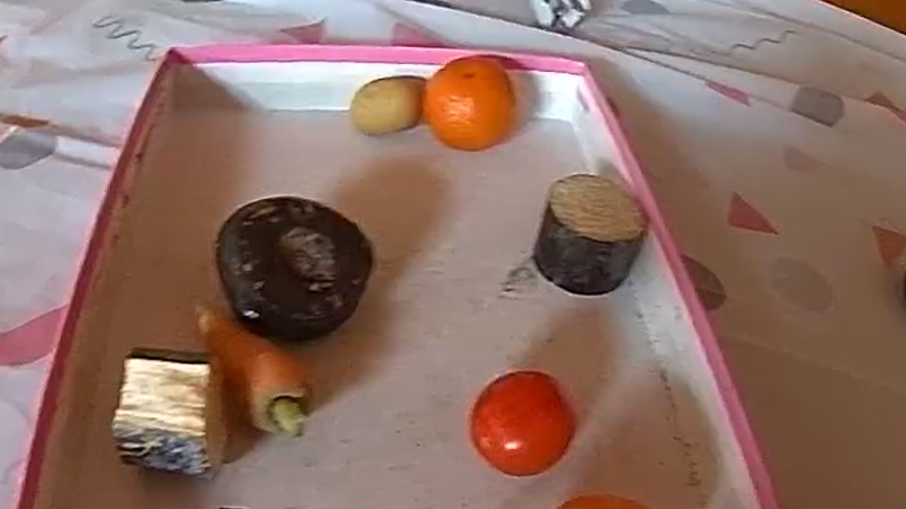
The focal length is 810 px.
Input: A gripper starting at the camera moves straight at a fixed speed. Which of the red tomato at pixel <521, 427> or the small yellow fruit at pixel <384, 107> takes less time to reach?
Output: the red tomato
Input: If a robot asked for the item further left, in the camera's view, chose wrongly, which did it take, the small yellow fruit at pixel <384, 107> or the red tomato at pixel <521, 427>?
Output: the red tomato
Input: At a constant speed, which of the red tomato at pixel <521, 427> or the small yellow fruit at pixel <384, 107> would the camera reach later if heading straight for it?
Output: the small yellow fruit
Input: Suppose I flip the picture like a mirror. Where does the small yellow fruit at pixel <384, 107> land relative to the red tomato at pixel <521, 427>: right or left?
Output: right
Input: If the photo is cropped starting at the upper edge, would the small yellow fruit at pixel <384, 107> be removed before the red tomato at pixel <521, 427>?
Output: yes
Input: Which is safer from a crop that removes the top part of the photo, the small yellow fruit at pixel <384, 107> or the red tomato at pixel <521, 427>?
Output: the red tomato
